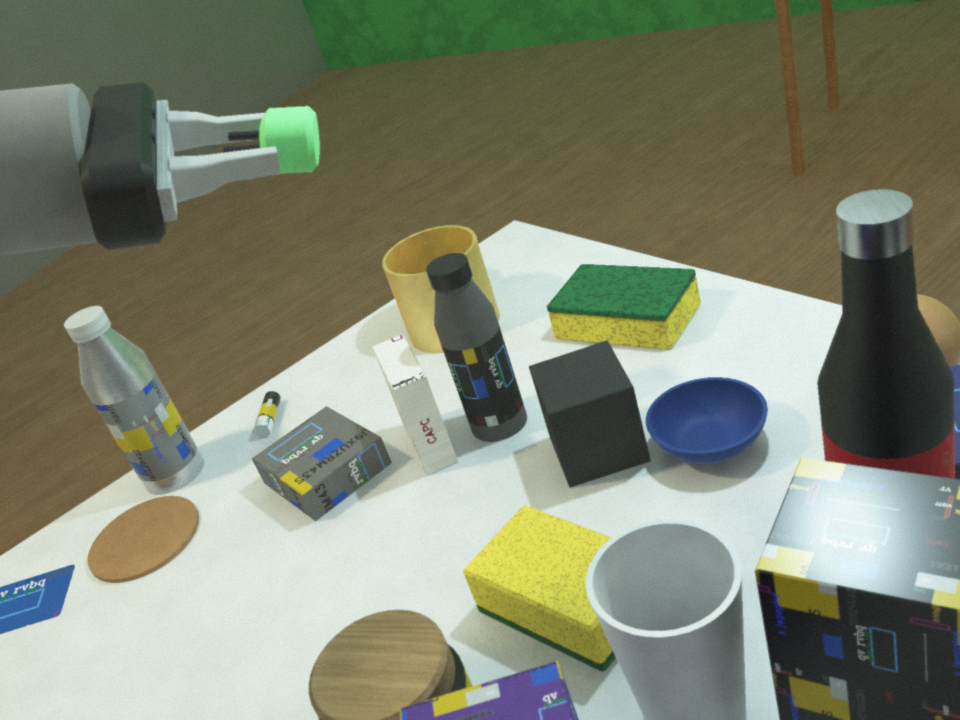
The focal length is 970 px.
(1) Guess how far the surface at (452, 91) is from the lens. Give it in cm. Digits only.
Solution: 358.1
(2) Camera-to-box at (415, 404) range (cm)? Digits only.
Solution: 68.8
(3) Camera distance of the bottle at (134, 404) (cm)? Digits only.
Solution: 74.8
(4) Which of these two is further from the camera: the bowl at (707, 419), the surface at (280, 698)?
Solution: bowl at (707, 419)
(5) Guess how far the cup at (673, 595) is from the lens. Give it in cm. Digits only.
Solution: 48.7
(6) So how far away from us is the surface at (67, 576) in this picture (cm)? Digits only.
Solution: 73.7
